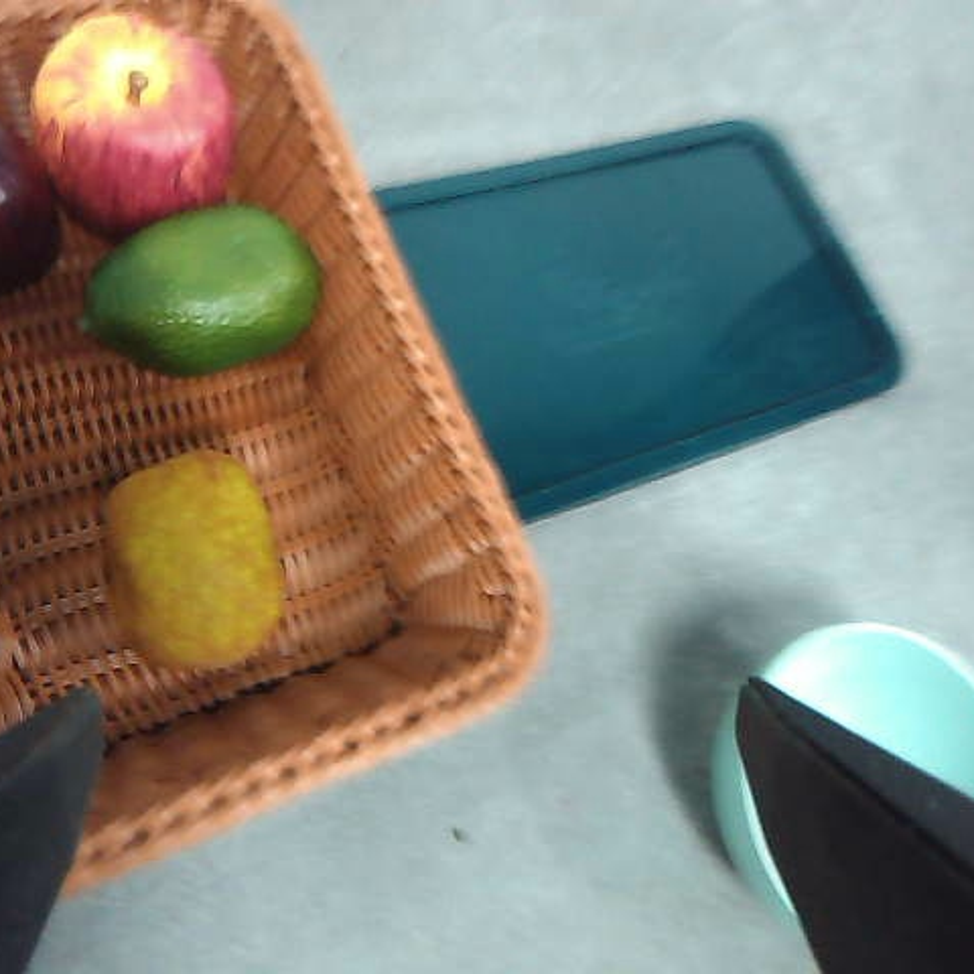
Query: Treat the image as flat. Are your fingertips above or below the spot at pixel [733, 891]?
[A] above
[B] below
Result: A
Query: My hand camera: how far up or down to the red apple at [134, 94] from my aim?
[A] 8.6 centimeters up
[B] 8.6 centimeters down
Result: A
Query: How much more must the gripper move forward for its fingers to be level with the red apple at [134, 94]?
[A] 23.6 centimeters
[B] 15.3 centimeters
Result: A
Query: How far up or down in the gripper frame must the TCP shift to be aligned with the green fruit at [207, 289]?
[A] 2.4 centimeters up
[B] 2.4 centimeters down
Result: A
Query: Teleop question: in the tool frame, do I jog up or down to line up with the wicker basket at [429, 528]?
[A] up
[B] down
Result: B
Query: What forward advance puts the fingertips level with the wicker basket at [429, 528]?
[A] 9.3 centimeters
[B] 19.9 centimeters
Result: B
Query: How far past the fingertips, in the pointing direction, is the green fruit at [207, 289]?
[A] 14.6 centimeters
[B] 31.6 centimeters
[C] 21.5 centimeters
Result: C
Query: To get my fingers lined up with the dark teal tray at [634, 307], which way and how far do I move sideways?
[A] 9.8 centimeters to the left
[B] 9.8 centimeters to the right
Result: B
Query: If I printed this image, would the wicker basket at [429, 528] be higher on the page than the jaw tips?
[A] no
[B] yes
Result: B
